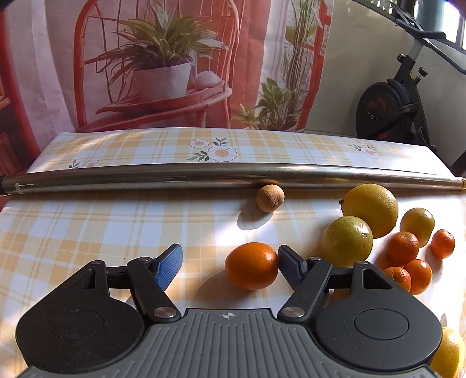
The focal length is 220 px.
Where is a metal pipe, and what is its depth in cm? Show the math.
Pixel: (175, 175)
Edges: (232, 162), (233, 188)
Apparent span = √((233 − 232)² + (188 − 162)²) = 26 px
True span ≈ 2.6 cm
Distance from the camera = focal length × true span ÷ apparent span = 220 × 2.6 ÷ 26 = 22.0 cm
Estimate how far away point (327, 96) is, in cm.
116.2
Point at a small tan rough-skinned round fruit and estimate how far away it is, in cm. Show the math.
Pixel: (271, 196)
Edges: (257, 204), (283, 191)
Apparent span = √((283 − 257)² + (204 − 191)²) = 29 px
True span ≈ 2.8 cm
Distance from the camera = focal length × true span ÷ apparent span = 220 × 2.8 ÷ 29 = 21.2 cm
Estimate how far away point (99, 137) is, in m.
0.307
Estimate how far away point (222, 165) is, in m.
0.217
